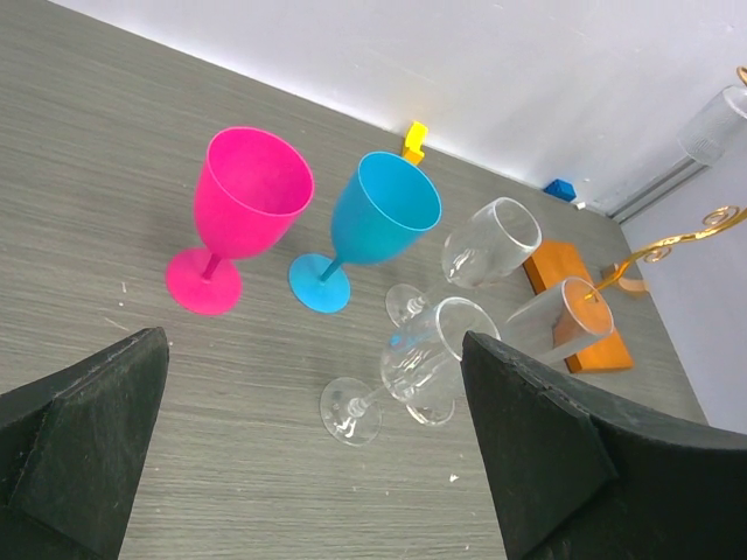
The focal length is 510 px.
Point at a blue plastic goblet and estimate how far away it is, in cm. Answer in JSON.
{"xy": [385, 233], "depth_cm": 42.1}
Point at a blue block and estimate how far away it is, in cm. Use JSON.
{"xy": [560, 189], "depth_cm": 91.5}
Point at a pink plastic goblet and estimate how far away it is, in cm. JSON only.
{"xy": [255, 189], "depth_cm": 43.2}
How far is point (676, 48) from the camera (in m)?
0.71
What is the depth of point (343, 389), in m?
0.50
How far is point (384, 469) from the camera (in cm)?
47.8
